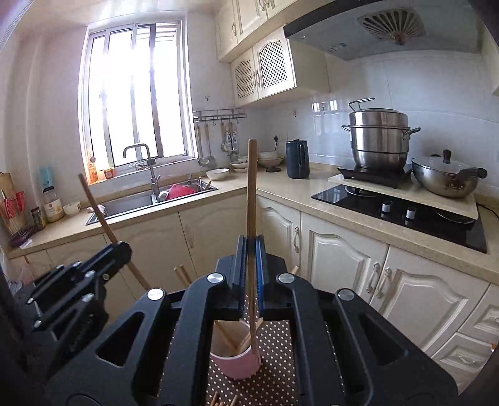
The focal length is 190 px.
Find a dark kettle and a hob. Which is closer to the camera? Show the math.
Dark kettle: at (298, 159), depth ≈ 111.3 cm
Hob: at (402, 212), depth ≈ 52.9 cm
Depths: 52.9 < 111.3
Closer to the camera: hob
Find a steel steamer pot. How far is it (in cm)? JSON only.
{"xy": [379, 137], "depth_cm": 59.5}
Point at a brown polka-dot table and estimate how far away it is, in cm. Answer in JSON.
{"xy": [281, 350], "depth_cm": 28.4}
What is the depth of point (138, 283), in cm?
86.1
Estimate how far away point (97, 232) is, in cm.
71.4
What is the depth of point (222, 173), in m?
1.358
